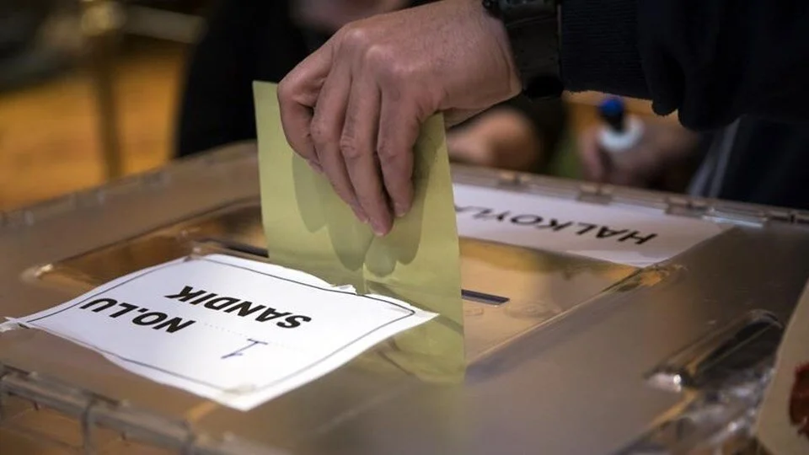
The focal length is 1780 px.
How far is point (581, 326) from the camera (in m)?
1.161
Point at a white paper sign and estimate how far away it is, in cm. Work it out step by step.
Position in the image: (226, 325)
Endpoints: (10, 322), (435, 315)
Span in the image = √((435 - 10)² + (322 - 315)²) = 425 px
Real span ≈ 28.0 cm
Depth = focal length · real span / span in the image = 1780 · 28.0 / 425 = 117.3 cm
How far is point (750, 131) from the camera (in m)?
1.631
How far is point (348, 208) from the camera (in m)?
1.279
